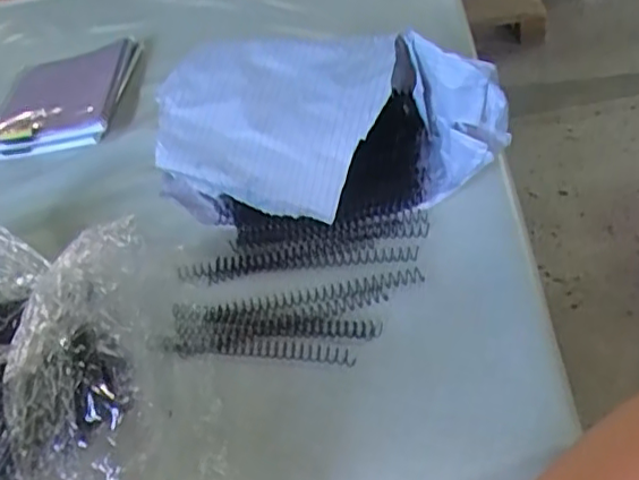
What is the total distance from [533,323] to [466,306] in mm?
46

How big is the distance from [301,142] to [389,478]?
25.8 cm

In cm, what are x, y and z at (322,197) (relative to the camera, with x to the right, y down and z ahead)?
(0.2, -3.3, 52.5)

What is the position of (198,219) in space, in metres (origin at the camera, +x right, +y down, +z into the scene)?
(-0.107, -0.019, 0.603)

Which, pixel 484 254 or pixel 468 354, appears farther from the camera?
pixel 484 254

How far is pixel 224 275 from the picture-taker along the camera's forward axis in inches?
21.32

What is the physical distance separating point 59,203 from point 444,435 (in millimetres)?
450

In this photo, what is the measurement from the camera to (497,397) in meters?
0.42

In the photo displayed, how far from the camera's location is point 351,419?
1.434ft

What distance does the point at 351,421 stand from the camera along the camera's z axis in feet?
1.43

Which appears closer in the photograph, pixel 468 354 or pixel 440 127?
pixel 468 354

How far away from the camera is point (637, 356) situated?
4.471 ft

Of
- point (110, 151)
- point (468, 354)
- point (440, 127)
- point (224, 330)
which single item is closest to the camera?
point (468, 354)

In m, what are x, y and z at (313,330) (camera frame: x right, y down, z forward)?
(-0.004, 0.065, 0.487)

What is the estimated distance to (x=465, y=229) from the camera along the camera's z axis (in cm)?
52.8

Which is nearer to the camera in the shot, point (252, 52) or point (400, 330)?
point (400, 330)

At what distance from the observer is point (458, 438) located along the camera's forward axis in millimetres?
411

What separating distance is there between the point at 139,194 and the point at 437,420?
33.5cm

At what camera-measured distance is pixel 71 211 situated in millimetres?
656

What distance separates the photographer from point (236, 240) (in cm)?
56.7

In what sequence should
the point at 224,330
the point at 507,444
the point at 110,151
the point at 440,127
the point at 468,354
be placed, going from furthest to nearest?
the point at 110,151
the point at 440,127
the point at 224,330
the point at 468,354
the point at 507,444

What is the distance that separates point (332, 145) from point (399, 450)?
0.23m

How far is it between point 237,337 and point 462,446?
17.9 centimetres
